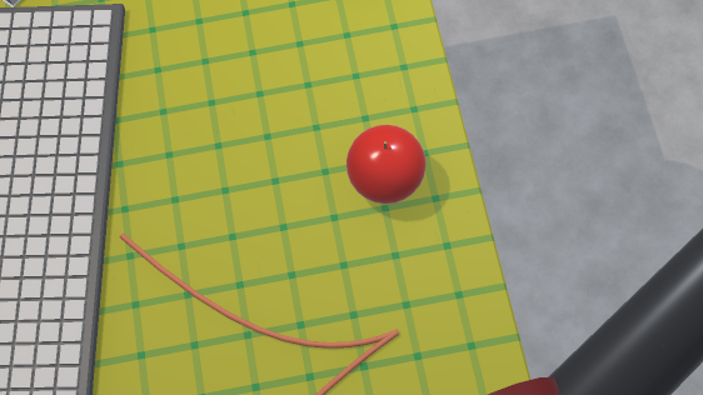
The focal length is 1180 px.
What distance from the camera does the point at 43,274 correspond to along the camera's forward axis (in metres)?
0.993

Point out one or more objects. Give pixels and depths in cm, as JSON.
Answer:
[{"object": "keyboard", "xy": [29, 241], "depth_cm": 100.2}]

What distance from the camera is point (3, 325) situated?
97.3 cm

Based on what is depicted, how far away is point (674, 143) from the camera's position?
6.508ft

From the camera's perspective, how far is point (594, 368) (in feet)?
2.020

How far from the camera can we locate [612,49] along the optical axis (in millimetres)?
2061

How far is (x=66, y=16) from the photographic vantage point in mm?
1093

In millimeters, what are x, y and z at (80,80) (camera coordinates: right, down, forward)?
(-247, -107, 1068)

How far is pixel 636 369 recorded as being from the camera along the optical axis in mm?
615

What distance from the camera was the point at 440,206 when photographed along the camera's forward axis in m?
1.020
